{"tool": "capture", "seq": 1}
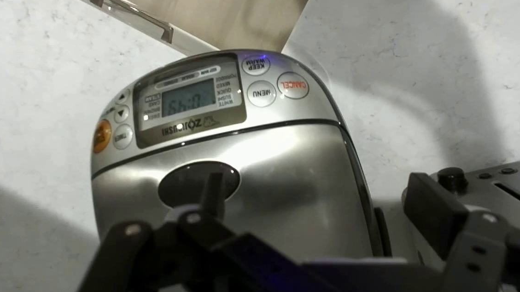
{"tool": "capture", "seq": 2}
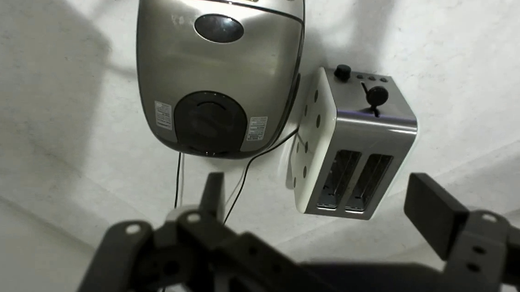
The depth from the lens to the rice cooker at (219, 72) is 16.9 inches.
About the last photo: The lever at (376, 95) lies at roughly 20.3 inches from the camera.
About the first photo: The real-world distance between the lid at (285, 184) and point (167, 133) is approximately 3.6 inches.
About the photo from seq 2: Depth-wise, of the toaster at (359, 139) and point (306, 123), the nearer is the toaster at (359, 139).
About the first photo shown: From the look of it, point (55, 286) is 19.9 inches from the camera.
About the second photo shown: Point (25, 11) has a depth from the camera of 23.2 inches.
